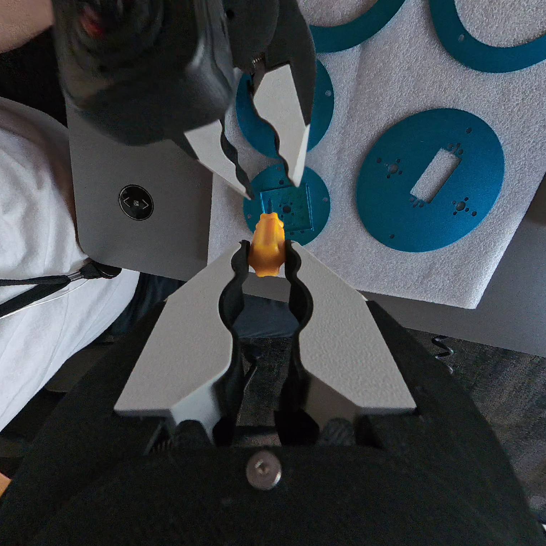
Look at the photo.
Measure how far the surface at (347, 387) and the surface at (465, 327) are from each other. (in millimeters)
Close to 314mm.
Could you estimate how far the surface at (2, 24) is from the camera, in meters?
Roughly 0.216m from the viewpoint.
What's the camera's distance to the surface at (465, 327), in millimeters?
The depth is 317mm.
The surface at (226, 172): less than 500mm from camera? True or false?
True.
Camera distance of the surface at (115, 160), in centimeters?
26.8cm.
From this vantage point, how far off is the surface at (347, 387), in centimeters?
I'd estimate 6.9cm.
